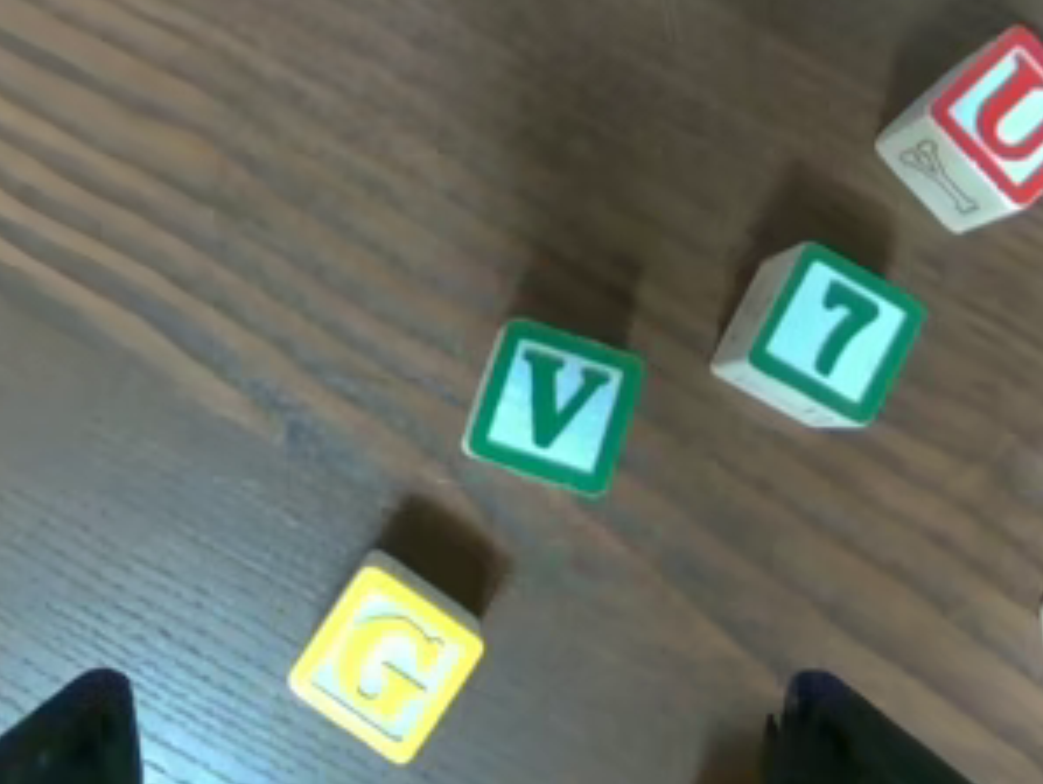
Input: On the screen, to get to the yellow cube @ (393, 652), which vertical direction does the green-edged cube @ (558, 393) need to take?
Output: down
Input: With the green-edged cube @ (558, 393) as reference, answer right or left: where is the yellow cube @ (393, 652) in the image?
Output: left
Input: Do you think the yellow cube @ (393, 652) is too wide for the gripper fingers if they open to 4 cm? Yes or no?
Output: No.
